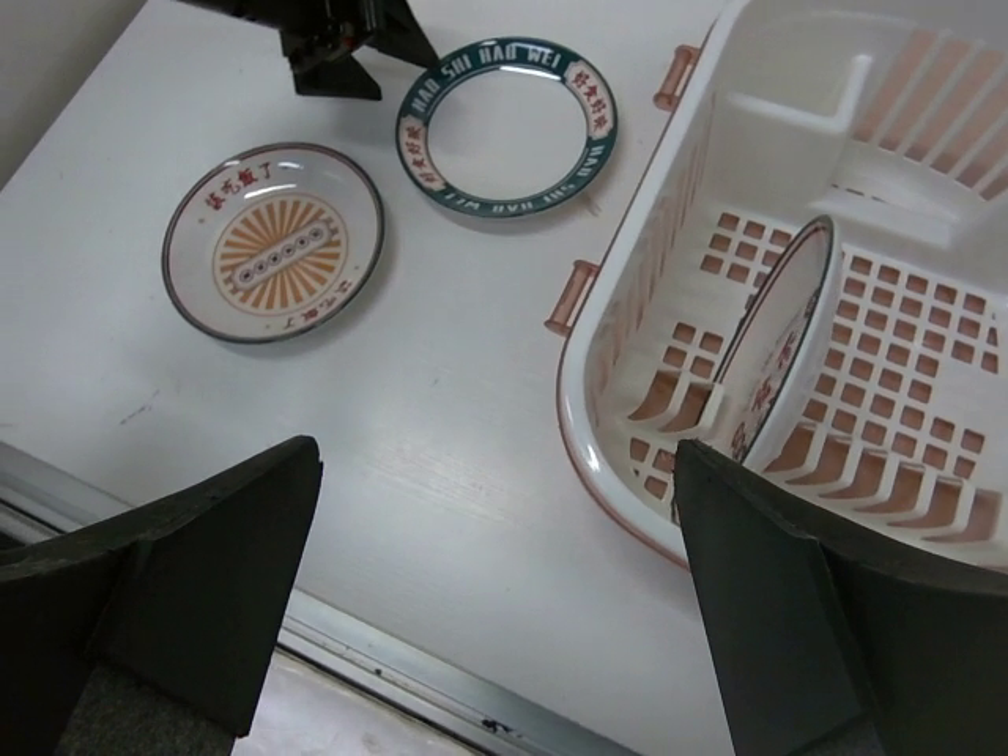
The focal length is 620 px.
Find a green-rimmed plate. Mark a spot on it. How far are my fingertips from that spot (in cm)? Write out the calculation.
Where the fingertips would meet: pixel (493, 453), depth ≈ 14.9 cm
Green-rimmed plate: pixel (506, 129), depth ≈ 57.2 cm
Ahead = object depth − fingertip depth = 57.2 − 14.9 = 42.3 cm
Right of the fingertips ≈ -0.5 cm
Down from the fingertips ≈ -24.5 cm
Distance = √(ahead² + right² + down²) = √(42.3² + (-0.5)² + (-24.5)²) = 48.9 cm
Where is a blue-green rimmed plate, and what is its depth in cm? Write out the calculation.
Position in the image: (544, 59)
Edges: (397, 127), (616, 127)
Span in pixels = 616 − 397 = 219 px
Real span ≈ 19.8 cm
Distance = focal length × real span / span in pixels = 620 × 19.8 / 219 = 56.1 cm
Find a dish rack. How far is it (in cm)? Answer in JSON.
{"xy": [859, 111], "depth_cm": 42.8}
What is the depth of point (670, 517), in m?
0.438
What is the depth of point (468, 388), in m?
0.494
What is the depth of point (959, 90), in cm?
43.0
